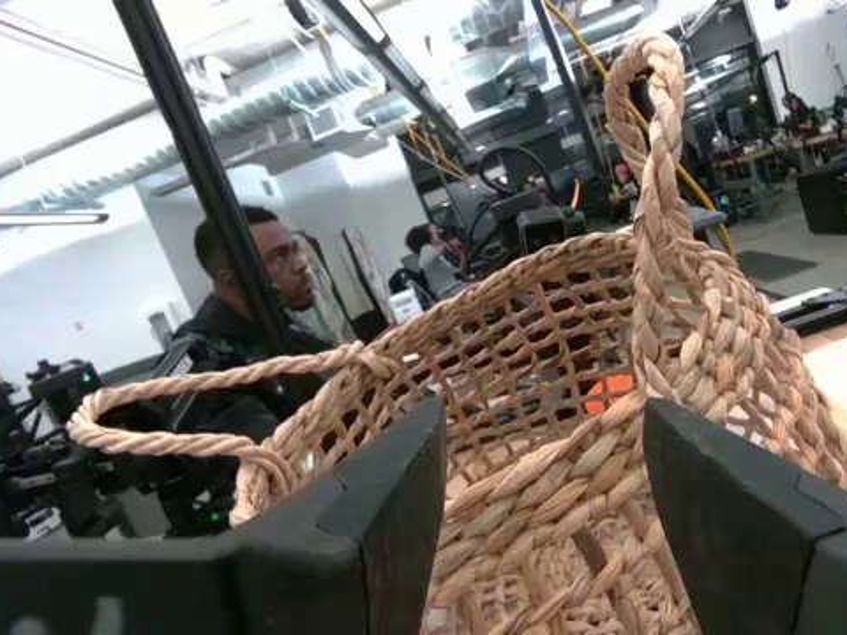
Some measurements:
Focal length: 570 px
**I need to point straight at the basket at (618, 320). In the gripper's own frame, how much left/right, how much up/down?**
Right: 0.079 meters; down: 0.095 meters

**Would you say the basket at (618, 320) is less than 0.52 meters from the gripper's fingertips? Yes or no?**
Yes

